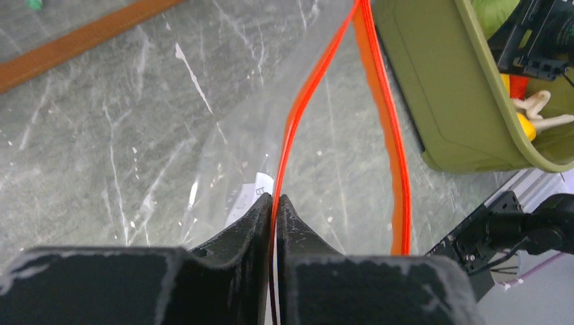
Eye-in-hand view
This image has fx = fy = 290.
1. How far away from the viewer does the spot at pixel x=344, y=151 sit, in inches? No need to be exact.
17 inches
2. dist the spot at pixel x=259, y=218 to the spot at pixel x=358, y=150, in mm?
366 millimetres
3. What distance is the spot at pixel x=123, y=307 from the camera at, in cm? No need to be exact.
3 centimetres
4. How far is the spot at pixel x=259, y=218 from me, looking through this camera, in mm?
108 millimetres
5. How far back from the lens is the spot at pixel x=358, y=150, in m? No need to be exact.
0.45 metres
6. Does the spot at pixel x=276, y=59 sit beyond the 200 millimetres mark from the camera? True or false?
true
